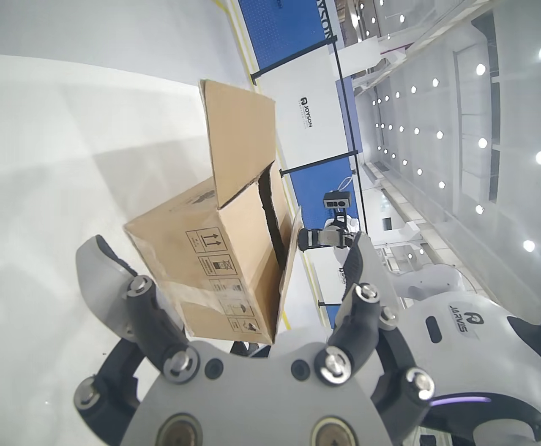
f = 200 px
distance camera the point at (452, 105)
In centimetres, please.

approx. 426.4 centimetres

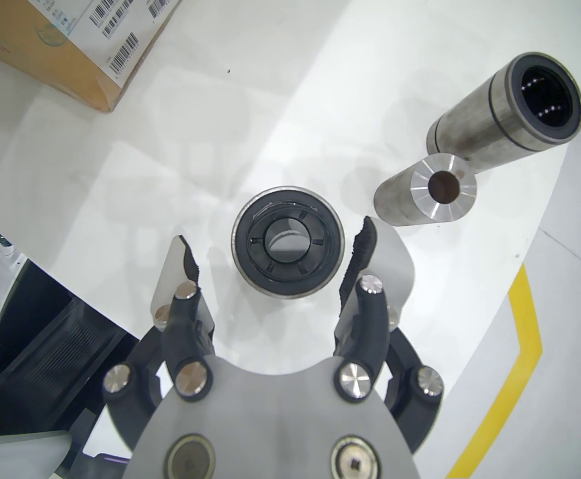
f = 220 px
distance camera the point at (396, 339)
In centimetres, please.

approx. 8.2 centimetres

